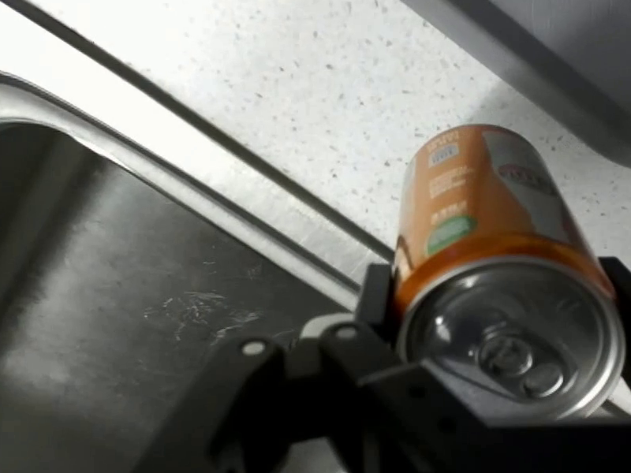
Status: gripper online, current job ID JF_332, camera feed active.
Operator: What distance separates the spot at pixel [544, 14] from the camera in meters?
Robot: Approx. 0.233 m.
Operator: Is the spot at pixel [79, 328] in front of the spot at pixel [521, 332], as seen from the camera? Yes or no?
Robot: No.
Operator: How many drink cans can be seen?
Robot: There is one drink can.
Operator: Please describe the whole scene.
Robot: A black gripper is at the bottom of the view, with an orange can between its jaws. Behind it is a pale speckled countertop, with a metal sink on the left and part of a grey object in the top right corner.
Operator: distance the spot at pixel [536, 359] and the orange soda can near [502, 268]
I need it in meters.
Robot: Approx. 0.025 m.
Operator: what is distance of the orange soda can near [502, 268] to the camera
I need it in meters.
Robot: Approx. 0.130 m.
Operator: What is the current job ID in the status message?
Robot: It is JF_332.
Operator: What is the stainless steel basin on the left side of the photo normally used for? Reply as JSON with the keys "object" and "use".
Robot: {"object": "sink", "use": "washing dishes, hands or food"}
